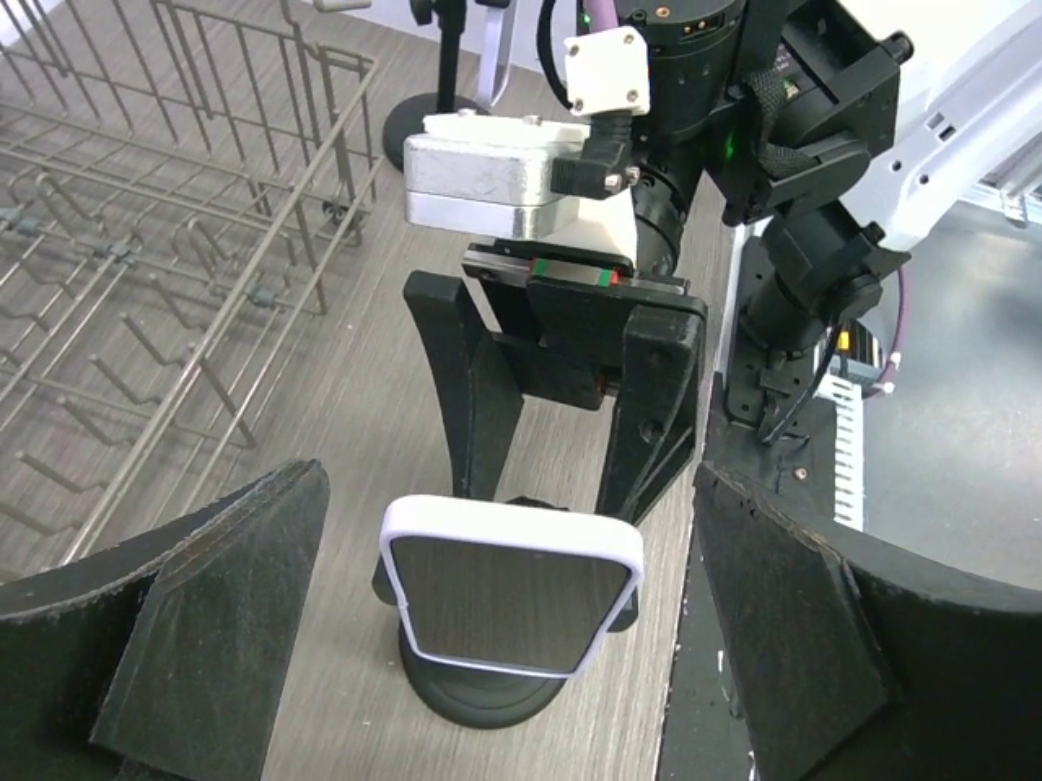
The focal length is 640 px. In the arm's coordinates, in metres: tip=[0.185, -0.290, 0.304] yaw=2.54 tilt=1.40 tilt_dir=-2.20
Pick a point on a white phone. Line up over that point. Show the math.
White phone: pixel (515, 589)
Where the gripper would land: (459, 653)
Gap right in the image: about 0.008 m
Gap up in the image: about -0.014 m (as if seen from straight overhead; perspective puts the point's pixel above the landing spot)
Image right, in the arm's axes = (cos(yaw), sin(yaw)) = (cos(2.54), sin(2.54)) = (-0.824, 0.566)
Image up, in the arm's axes = (-sin(yaw), cos(yaw)) = (-0.566, -0.824)
Move = gap right * image right + gap up * image up = 0.008 * (-0.824, 0.566) + (-0.014) * (-0.566, -0.824) = (0.001, 0.016) m
Target = tip + move = (0.185, -0.290) + (0.001, 0.016) = (0.186, -0.274) m
Length of the move = sqrt(0.001^2 + 0.016^2) = 0.016 m
Lined up before moving (within 0.02 m)? 0.016 < 0.02, so yes
